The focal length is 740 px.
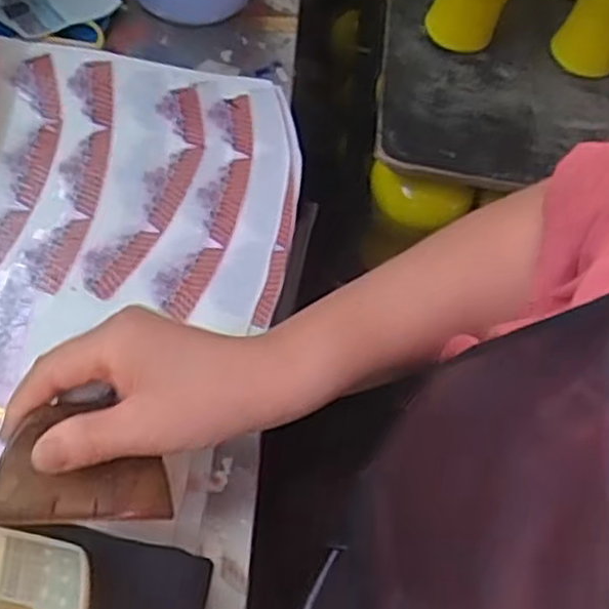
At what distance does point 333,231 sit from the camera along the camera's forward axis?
48.75 inches

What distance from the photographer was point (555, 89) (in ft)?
2.476

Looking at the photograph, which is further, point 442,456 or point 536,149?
point 536,149

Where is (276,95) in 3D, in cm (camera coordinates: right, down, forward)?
(-2.4, -17.2, 60.7)

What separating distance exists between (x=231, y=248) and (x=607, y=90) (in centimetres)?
45.6

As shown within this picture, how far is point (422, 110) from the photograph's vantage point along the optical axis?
718mm

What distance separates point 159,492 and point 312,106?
97.6 cm

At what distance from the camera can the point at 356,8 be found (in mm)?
1177

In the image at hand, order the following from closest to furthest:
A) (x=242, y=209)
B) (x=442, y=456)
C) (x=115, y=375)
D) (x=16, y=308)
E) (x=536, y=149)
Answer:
(x=442, y=456) → (x=115, y=375) → (x=16, y=308) → (x=242, y=209) → (x=536, y=149)

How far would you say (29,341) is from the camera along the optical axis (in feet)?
1.535

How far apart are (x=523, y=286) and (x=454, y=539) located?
15.7 centimetres

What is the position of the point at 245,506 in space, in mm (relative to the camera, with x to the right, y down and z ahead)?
(-36, 121, 445)

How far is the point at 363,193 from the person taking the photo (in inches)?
47.56

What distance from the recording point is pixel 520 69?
0.763 metres

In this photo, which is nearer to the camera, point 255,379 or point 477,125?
point 255,379

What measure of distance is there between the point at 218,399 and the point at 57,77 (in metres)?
0.351

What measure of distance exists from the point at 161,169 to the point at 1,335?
0.173 meters

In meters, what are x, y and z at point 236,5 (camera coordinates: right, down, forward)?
(-0.058, -0.252, 0.617)

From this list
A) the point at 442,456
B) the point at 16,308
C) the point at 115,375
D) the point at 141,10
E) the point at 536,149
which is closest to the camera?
the point at 442,456

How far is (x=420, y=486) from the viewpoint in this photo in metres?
0.324

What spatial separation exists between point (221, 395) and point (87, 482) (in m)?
0.082

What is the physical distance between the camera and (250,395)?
36.2 centimetres

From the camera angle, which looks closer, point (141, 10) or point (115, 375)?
point (115, 375)
